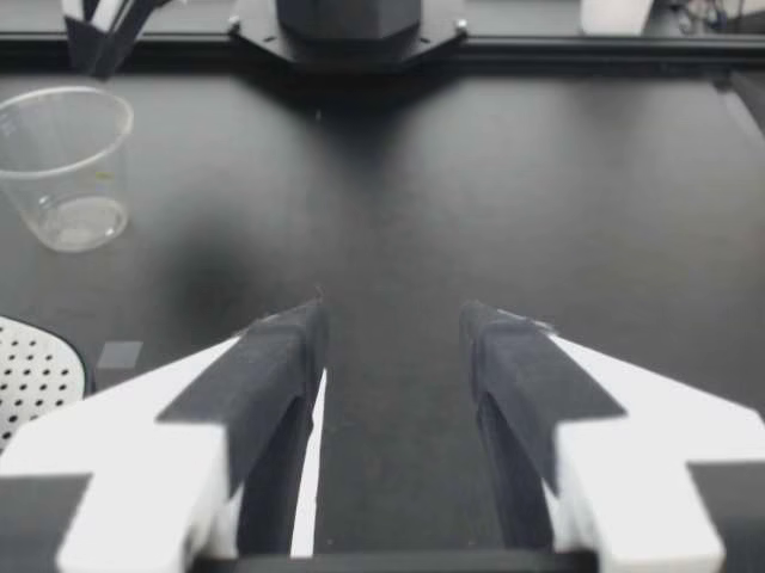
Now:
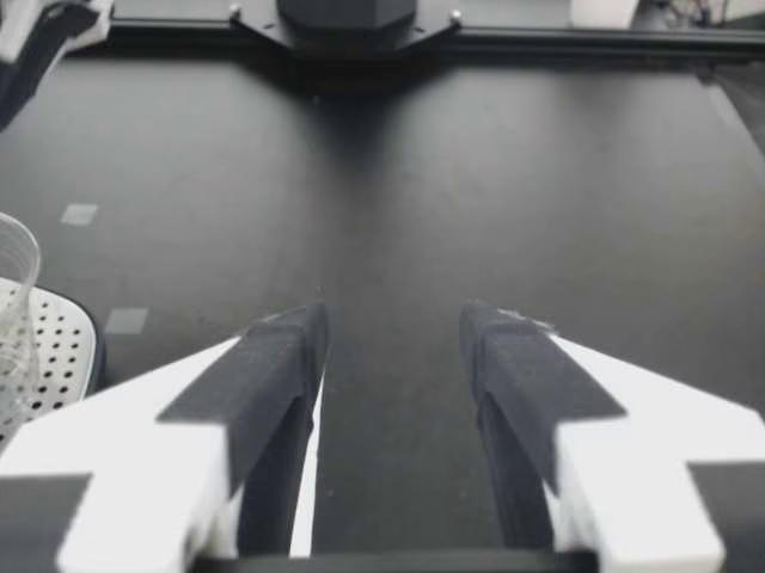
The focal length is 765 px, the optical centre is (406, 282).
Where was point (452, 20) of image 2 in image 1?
[458, 30]
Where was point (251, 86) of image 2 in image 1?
[251, 101]
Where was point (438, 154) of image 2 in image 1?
[444, 170]
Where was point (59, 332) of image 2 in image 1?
[46, 372]
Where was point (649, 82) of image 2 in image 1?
[663, 90]
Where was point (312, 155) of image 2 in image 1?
[313, 173]
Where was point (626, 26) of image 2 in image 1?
[639, 33]
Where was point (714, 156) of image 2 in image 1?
[732, 168]
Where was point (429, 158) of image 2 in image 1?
[435, 174]
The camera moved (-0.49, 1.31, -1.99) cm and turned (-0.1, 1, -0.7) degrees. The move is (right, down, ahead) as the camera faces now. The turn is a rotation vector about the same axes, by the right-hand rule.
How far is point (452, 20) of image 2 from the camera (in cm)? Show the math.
Match in image 1: (458, 30)
Lens distortion: small
Without the rotation = (458, 30) rotated by (0.1, -1, 0.7) degrees = (448, 29)
Disparity in y = 29 − 20 = 9 px, too small to triangulate
Depth ≈ 64.4 cm
